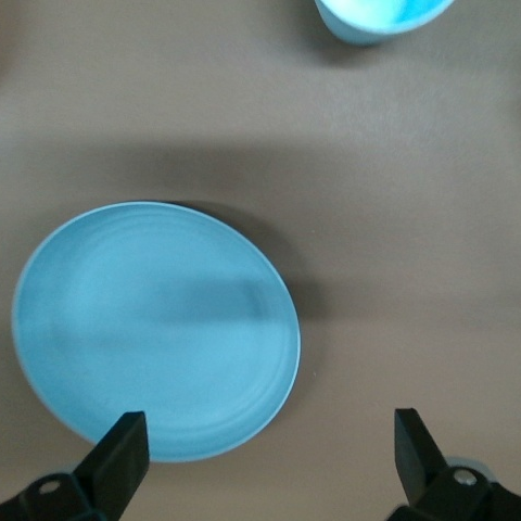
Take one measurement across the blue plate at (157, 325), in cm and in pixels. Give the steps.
True size ≈ 20.5 cm
Opposite edges: (17, 288), (296, 372)
Size in pixels = √((296 - 17)² + (372 - 288)²) = 291 px
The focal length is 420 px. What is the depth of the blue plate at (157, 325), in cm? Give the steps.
Depth = focal length × true size / size in pixels = 420 × 20.5 / 291 = 29.6 cm
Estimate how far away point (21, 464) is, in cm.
35.0
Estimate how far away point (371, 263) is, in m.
0.301
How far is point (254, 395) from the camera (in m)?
0.324
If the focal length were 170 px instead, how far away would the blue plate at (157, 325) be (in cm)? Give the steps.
Depth = focal length × true size / size in pixels = 170 × 20.5 / 291 = 12.0 cm
